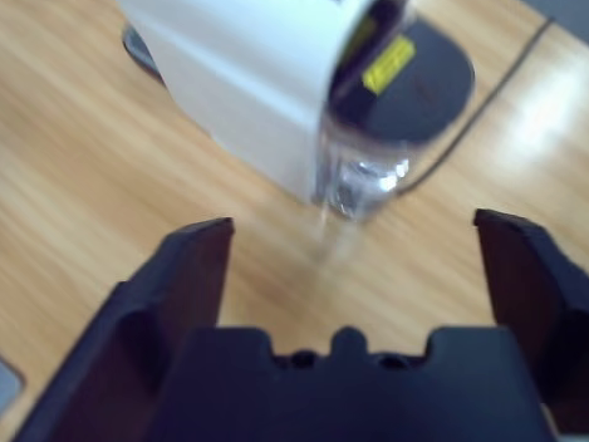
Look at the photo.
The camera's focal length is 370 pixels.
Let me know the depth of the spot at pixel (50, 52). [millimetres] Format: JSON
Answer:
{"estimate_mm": 442}
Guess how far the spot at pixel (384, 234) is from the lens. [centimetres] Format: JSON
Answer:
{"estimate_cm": 37.6}
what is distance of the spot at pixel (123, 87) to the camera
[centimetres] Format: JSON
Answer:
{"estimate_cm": 42.9}
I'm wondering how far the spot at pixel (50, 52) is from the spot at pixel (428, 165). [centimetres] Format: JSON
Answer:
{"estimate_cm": 42.5}
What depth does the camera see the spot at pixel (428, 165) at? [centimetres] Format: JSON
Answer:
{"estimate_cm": 40.2}
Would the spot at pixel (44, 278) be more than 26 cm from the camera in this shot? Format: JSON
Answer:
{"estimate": true}
